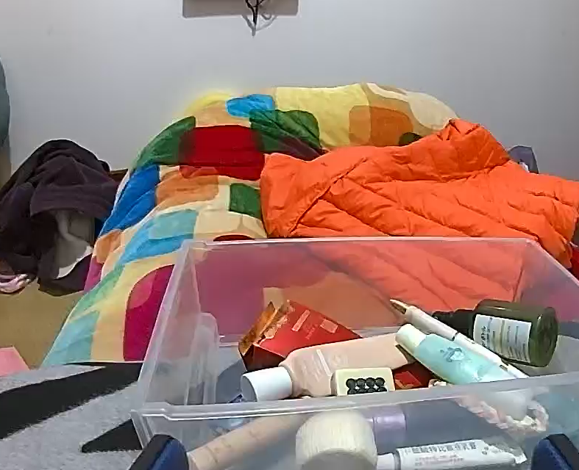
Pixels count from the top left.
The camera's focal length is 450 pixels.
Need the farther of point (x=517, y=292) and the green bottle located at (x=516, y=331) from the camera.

Point (x=517, y=292)

